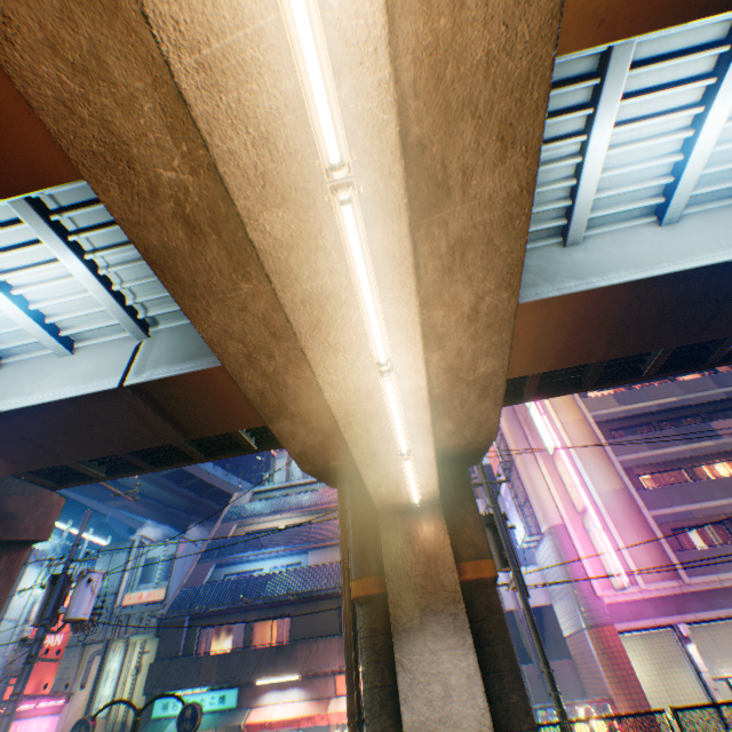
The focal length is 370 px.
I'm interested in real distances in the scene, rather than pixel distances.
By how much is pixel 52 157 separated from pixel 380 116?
3.80 m

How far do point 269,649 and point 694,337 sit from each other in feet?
69.6

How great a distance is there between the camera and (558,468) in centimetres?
2103

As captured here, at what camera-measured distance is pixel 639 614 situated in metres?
16.8

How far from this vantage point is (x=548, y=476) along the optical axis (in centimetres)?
2125

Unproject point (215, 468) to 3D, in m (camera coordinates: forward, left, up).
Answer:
(47.12, 19.37, -13.18)

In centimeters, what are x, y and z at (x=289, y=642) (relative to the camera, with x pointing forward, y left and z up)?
(1797, 373, -1356)

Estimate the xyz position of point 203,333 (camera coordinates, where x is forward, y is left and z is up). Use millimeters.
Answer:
(5020, 2235, 447)

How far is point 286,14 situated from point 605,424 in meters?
27.9

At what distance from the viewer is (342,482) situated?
10.3 meters

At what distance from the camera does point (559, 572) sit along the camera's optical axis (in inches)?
755

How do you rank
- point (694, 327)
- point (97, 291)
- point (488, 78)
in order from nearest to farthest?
point (488, 78) → point (97, 291) → point (694, 327)

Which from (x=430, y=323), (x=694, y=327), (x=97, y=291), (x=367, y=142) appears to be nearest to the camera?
(x=367, y=142)

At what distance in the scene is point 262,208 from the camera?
3.23 metres

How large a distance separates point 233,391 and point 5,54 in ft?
17.5

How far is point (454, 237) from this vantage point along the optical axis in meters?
4.30

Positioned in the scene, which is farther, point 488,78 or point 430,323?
point 430,323

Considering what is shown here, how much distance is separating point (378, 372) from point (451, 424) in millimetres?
3067

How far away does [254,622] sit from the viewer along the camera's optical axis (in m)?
20.2

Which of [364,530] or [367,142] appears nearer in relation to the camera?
[367,142]

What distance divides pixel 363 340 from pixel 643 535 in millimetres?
22071

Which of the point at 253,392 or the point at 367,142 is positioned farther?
the point at 253,392

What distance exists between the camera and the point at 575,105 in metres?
5.57
